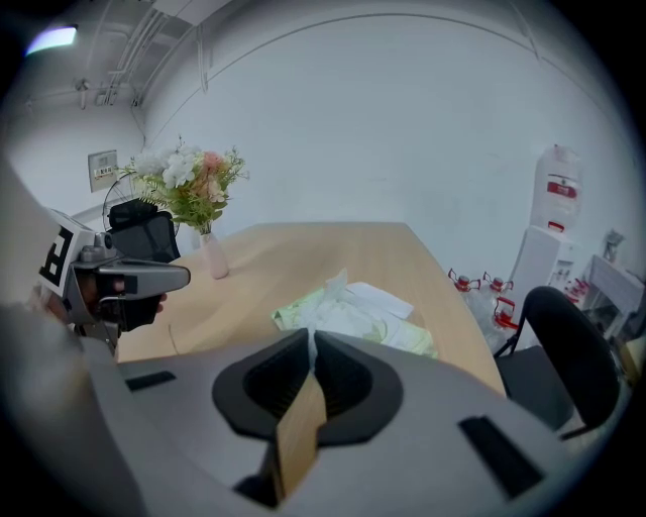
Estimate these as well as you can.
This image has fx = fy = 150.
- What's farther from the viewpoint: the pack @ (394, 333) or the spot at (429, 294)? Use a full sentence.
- Checking the pack @ (394, 333) against the spot at (429, 294), the farther from the camera turns out to be the spot at (429, 294).
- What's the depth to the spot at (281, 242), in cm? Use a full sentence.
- Looking through the camera, the spot at (281, 242) is about 59.8 cm away.
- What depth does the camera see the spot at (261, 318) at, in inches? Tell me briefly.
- The spot at (261, 318) sits 9.5 in from the camera.
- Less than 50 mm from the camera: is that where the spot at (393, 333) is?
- No.
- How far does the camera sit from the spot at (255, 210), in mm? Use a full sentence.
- Seen from the camera, the spot at (255, 210) lies at a depth of 1050 mm.
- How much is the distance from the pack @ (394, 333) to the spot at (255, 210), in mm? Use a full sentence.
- The spot at (255, 210) lies at a distance from the pack @ (394, 333) of about 1139 mm.
